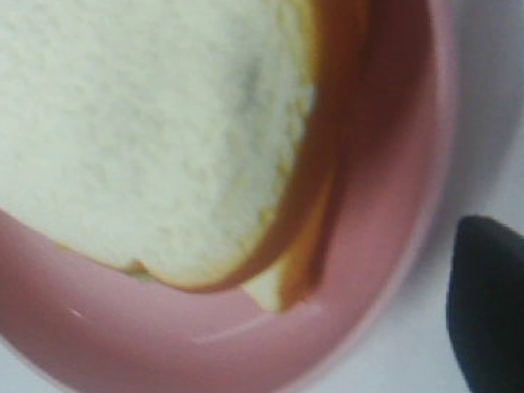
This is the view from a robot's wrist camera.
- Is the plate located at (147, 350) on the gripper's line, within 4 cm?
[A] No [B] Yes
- [A]
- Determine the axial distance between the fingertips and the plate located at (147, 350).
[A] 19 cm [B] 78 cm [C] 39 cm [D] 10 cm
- [D]
